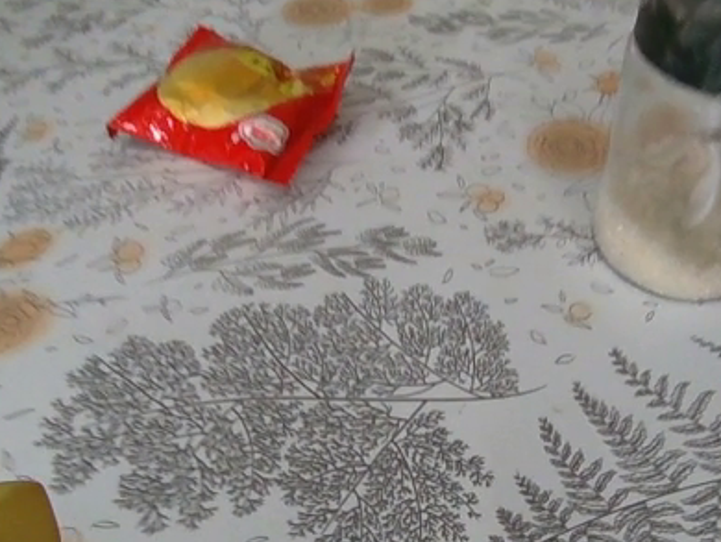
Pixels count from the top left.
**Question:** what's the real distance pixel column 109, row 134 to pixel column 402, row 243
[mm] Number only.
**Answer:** 148

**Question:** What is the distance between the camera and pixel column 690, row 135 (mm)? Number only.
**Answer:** 209

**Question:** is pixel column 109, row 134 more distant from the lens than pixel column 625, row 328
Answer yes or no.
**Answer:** Yes

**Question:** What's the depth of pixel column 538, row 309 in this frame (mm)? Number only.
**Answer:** 257

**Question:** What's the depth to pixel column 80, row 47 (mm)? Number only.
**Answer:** 406

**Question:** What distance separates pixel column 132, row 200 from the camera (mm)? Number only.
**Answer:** 315

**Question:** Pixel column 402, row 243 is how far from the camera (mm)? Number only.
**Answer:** 285

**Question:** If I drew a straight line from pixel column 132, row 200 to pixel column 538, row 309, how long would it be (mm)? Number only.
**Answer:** 177

